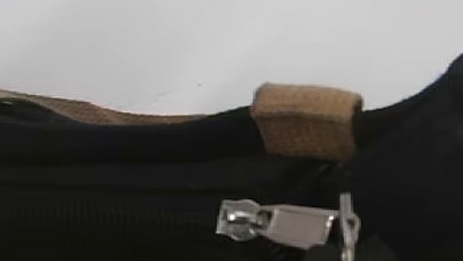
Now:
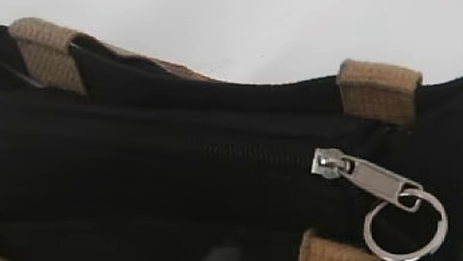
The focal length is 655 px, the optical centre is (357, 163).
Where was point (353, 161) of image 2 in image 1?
[272, 211]
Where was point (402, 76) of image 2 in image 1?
[334, 101]
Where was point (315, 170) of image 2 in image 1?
[220, 230]
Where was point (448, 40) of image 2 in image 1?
[408, 51]
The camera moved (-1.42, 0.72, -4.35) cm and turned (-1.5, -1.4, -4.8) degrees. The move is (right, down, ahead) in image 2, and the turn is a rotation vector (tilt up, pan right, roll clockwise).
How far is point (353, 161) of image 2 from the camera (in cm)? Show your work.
Same point in image 1: (272, 211)
Lens distortion: small
Without the rotation = (272, 211) rotated by (1.5, 1.4, 4.8) degrees = (285, 187)
Shift in x = 285 - 353 = -68 px
Pixels from centre = 285 - 357 = -72 px
Depth = (focal length * move right - pixels from centre * move ahead) / shift = (655 * (-1.42) - (-72) * (-4.35)) / (-68) = (-930.1 - 313.2) / (-68) = -1243.3 / (-68) = 18.3 cm
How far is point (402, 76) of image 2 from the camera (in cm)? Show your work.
Same point in image 1: (334, 101)
Lens distortion: small
Without the rotation = (334, 101) rotated by (1.5, 1.4, 4.8) degrees = (356, 83)
Shift in x = 356 - 402 = -46 px
Pixels from centre = 356 - 357 = -1 px
Depth = (focal length * move right - pixels from centre * move ahead) / shift = (655 * (-1.42) - (-1) * (-4.35)) / (-46) = (-930.1 - 4.35) / (-46) = -934.45 / (-46) = 20.3 cm
